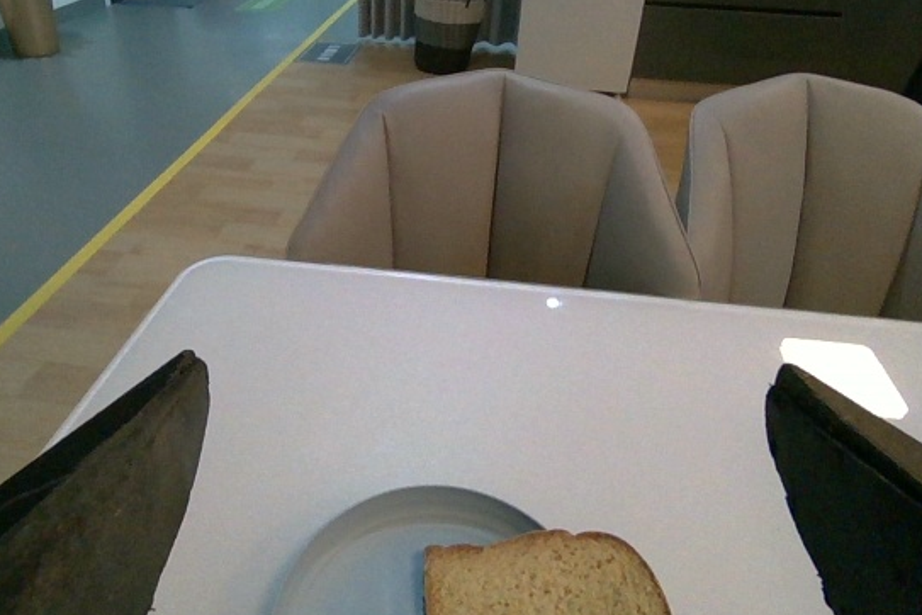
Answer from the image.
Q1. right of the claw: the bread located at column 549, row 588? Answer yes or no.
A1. Yes

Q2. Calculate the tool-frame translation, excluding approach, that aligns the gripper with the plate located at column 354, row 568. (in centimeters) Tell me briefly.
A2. It needs 5.4 centimetres to the left and 35.1 centimetres down.

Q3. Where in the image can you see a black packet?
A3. I don't see any black packet in this image.

